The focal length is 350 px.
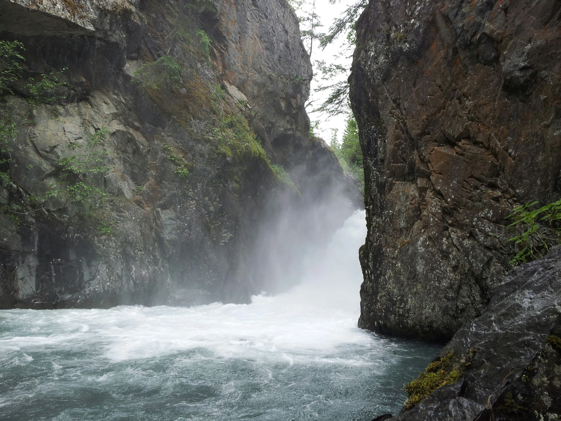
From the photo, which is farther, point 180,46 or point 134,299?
point 180,46

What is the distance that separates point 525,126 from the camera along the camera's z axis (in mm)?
6062

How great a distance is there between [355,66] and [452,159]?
4672mm

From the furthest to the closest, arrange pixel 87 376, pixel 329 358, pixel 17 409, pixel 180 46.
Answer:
pixel 180 46, pixel 329 358, pixel 87 376, pixel 17 409

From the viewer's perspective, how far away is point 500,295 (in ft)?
12.4

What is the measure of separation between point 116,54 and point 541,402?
13.7 m

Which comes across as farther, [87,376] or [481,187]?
[481,187]

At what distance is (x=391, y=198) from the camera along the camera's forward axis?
856 cm

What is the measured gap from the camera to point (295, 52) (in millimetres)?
21969

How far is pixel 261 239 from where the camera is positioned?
1714 centimetres

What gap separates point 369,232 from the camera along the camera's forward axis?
9.33 metres

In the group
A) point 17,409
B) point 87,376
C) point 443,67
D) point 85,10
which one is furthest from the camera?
point 85,10

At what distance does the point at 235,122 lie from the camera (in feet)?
50.3

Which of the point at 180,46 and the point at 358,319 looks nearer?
the point at 358,319

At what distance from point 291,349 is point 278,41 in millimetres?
18529

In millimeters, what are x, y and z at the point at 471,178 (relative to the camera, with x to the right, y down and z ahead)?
(3781, -633, 6906)

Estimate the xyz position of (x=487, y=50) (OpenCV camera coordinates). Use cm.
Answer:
(398, -308, 670)

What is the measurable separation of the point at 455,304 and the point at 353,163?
21.6m

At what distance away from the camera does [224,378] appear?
522 cm

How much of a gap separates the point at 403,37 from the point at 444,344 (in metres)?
7.19

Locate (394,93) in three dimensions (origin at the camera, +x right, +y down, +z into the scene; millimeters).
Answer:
(2886, -2950, 8820)

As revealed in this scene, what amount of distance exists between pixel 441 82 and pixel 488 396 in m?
6.77

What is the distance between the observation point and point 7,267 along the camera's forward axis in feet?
28.5
